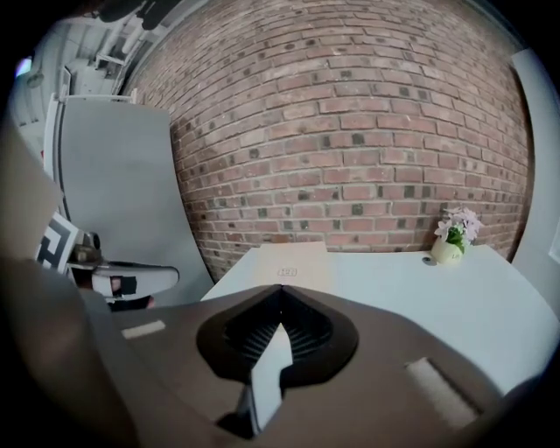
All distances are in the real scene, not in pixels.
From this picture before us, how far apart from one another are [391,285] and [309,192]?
389 mm

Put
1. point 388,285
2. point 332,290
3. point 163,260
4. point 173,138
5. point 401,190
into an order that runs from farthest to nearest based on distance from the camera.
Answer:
point 173,138 > point 163,260 > point 401,190 > point 388,285 > point 332,290

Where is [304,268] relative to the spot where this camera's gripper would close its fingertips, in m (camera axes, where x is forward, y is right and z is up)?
(0.234, 0.068, -0.076)

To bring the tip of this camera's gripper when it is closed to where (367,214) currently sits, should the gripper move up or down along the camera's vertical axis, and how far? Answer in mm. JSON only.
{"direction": "up", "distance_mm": 72}

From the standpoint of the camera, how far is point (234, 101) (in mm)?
391

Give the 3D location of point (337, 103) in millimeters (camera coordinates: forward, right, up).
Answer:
(314, 172, 366)

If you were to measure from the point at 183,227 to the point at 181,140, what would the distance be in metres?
0.45

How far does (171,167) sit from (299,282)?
0.71 meters

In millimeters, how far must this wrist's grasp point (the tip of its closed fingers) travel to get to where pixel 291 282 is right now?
219

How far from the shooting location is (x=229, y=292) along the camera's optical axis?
35.5 centimetres

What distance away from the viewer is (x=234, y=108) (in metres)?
0.40

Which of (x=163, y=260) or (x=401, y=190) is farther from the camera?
(x=163, y=260)

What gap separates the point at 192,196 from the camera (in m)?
0.62

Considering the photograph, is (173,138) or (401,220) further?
(173,138)

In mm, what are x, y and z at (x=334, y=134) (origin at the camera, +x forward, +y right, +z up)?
(354, 164, 270)

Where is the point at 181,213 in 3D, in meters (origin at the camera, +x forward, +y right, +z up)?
(0.556, -0.495, 0.032)

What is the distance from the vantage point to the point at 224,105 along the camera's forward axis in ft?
1.33

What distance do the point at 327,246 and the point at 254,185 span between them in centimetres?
37.0

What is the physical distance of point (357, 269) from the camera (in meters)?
0.38

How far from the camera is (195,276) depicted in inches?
24.03

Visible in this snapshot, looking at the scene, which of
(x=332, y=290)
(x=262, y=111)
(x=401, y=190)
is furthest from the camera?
(x=262, y=111)

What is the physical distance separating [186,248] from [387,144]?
93.6 cm

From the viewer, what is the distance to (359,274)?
1.184 feet

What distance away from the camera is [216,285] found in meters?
0.39

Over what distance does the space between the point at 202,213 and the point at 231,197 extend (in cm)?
22.9

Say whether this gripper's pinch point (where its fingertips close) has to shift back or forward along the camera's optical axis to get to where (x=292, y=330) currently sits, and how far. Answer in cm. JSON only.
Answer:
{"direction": "back", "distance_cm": 2.1}

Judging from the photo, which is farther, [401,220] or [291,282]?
[401,220]
